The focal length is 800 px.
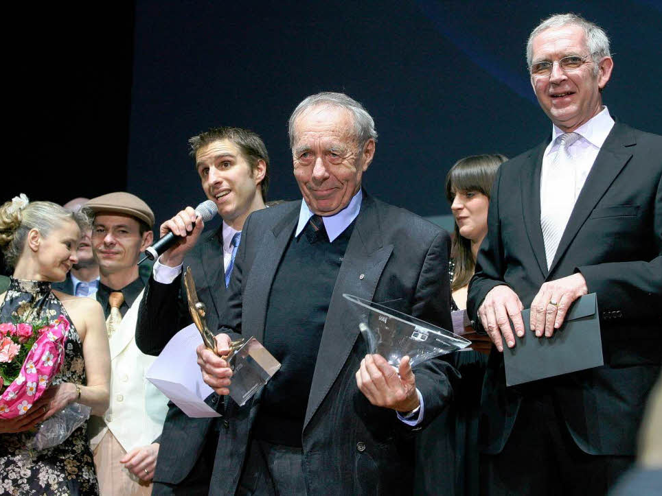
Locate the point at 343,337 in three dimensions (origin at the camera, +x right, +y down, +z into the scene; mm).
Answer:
(30, 227, 2030)

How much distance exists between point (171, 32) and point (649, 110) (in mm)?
3091

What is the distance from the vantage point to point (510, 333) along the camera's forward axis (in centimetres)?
208

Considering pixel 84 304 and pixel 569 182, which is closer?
pixel 569 182

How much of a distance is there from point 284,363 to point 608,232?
0.91m

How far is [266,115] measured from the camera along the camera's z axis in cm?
472

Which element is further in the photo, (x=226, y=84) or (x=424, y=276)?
(x=226, y=84)

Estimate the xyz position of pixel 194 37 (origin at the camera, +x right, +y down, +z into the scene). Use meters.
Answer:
(-0.87, -1.35, 5.14)

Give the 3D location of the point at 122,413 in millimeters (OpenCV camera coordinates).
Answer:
(-809, 642, 3112)

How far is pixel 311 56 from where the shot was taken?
4585 millimetres

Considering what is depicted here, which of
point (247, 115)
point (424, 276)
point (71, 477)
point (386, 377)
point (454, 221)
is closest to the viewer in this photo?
point (386, 377)

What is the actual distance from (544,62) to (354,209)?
0.70 m

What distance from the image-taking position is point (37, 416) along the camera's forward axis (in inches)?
107

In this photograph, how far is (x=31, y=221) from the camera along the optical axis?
125 inches

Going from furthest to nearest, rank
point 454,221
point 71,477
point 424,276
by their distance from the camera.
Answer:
1. point 454,221
2. point 71,477
3. point 424,276

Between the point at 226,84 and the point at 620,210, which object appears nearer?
the point at 620,210

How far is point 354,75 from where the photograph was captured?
438cm

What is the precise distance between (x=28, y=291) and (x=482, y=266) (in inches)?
68.6

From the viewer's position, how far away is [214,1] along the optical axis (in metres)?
5.08

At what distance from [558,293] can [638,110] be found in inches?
72.6

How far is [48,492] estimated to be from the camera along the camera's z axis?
9.01 feet

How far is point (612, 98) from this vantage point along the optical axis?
141 inches

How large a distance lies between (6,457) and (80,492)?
0.28 metres
